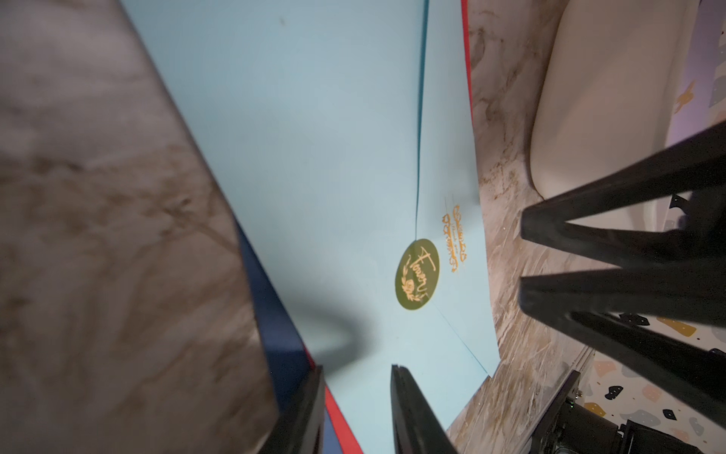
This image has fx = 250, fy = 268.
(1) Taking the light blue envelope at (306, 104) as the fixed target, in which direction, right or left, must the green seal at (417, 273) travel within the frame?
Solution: left
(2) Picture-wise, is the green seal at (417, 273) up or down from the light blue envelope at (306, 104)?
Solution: down
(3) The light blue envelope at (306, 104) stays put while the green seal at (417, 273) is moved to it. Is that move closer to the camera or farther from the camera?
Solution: closer
